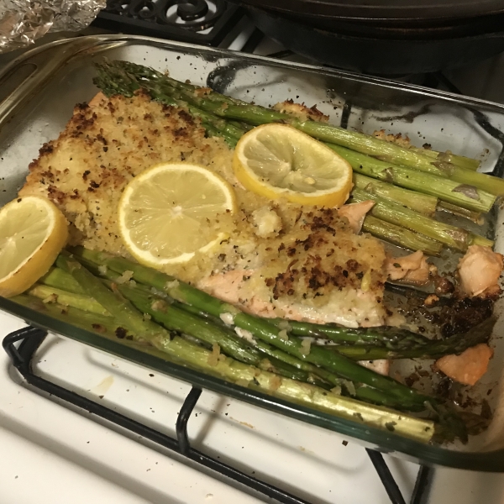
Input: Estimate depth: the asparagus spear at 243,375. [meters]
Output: 0.322 m
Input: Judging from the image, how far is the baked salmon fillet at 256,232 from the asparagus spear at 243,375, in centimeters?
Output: 7.4 cm
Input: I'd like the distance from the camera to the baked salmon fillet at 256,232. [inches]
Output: 14.1 in
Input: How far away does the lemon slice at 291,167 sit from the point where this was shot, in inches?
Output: 14.9 in
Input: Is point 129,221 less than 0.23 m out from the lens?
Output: no
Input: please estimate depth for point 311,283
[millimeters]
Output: 335 mm
